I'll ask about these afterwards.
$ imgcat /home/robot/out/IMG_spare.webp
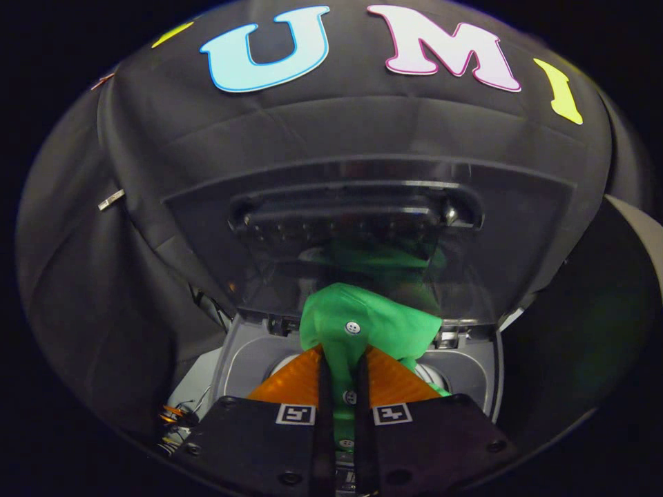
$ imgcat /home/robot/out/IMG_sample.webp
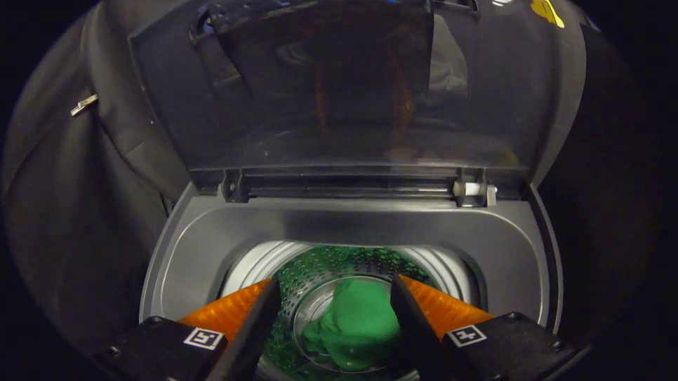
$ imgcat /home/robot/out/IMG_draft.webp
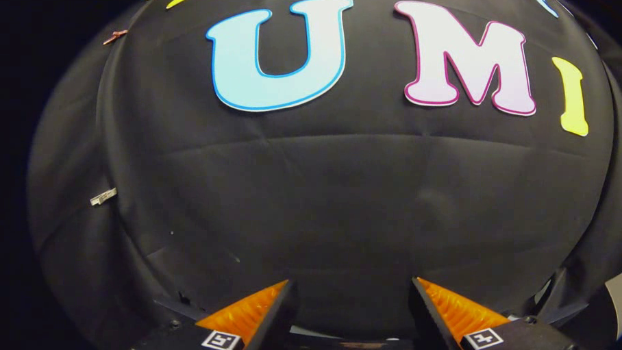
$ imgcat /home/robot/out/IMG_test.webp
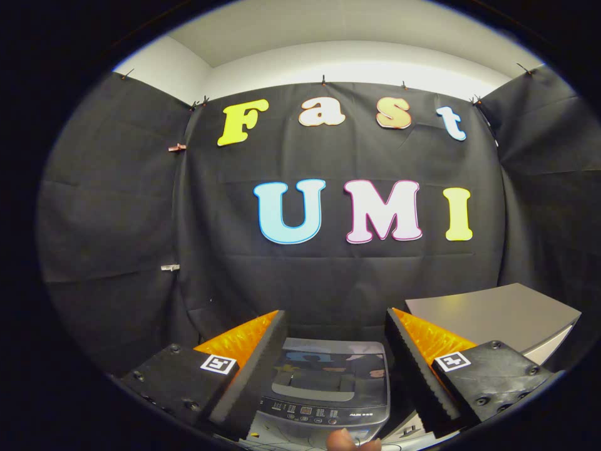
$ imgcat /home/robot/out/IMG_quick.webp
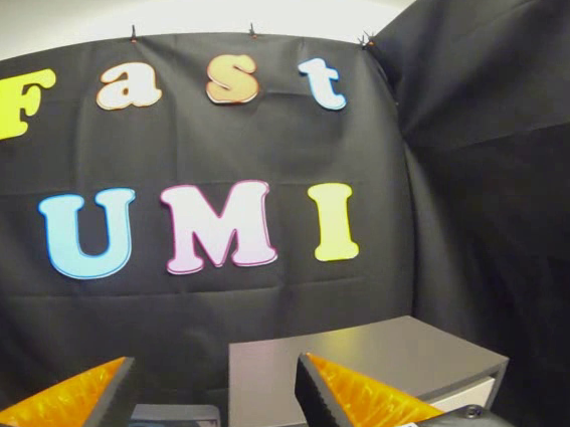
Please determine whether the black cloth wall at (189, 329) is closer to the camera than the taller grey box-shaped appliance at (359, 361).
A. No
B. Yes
A.

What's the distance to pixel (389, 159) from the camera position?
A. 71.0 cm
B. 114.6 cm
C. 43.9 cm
B.

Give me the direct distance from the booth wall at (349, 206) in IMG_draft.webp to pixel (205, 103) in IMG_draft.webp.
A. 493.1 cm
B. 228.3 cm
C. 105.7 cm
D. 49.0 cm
D.

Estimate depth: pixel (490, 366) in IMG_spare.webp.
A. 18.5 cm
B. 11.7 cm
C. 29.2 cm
A.

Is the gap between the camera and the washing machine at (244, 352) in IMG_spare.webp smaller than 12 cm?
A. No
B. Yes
A.

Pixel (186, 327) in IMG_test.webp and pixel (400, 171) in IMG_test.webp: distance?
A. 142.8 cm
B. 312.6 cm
A.

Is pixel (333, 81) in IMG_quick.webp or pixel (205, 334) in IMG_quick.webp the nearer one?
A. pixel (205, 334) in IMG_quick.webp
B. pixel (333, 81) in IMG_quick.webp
A.

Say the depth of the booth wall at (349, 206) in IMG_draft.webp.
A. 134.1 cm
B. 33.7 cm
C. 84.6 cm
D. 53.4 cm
D.

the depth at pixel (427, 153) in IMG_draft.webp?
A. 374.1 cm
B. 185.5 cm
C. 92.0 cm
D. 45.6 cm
D.

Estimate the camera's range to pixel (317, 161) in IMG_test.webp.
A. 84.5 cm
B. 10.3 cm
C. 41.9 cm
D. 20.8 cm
A.

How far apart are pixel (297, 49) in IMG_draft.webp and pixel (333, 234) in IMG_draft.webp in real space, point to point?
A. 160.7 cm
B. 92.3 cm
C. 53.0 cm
C.

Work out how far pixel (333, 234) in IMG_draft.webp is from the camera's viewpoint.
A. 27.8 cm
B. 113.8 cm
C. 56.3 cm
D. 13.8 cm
C.

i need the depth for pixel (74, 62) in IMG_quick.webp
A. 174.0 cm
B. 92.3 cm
B.

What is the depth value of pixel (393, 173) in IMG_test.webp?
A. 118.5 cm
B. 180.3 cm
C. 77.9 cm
C.

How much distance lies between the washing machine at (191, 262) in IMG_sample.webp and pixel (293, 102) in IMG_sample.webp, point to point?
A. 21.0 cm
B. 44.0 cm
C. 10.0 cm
A.

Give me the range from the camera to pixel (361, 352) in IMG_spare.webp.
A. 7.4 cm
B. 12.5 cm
B.

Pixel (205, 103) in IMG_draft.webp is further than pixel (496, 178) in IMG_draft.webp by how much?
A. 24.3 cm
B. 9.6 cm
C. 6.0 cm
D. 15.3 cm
B.

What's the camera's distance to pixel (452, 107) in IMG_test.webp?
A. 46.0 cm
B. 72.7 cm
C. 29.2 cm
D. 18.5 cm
B.

